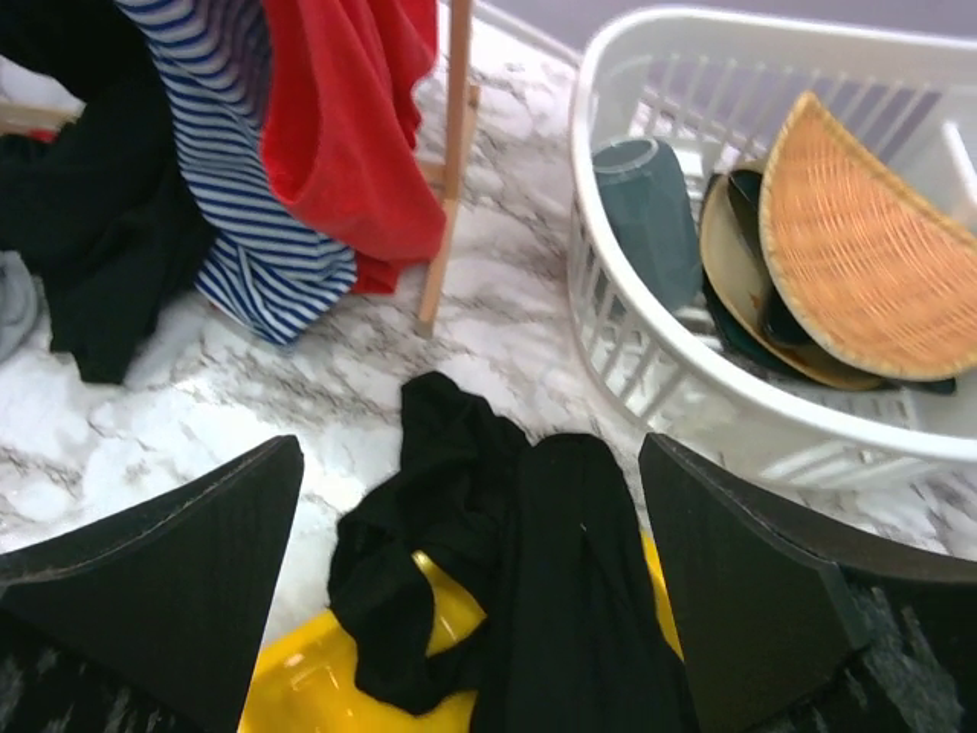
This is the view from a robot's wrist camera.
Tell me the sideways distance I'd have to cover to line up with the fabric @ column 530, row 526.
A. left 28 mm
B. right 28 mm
B

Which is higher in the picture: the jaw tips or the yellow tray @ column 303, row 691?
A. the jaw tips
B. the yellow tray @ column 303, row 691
A

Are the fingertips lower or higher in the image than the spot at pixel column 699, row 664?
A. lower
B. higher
B

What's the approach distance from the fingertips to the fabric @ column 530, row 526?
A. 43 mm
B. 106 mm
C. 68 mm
C

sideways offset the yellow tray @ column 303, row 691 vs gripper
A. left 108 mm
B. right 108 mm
A

